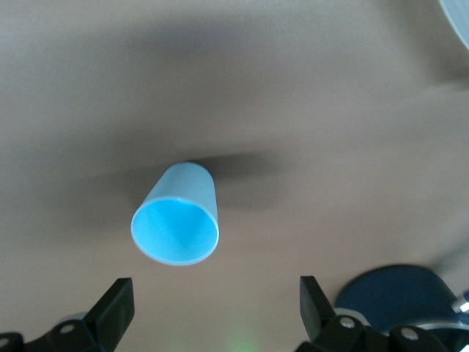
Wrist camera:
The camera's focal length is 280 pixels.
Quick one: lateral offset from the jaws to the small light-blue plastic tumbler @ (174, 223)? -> Left: 0.056 m.
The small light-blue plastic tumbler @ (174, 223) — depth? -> Roughly 0.313 m.
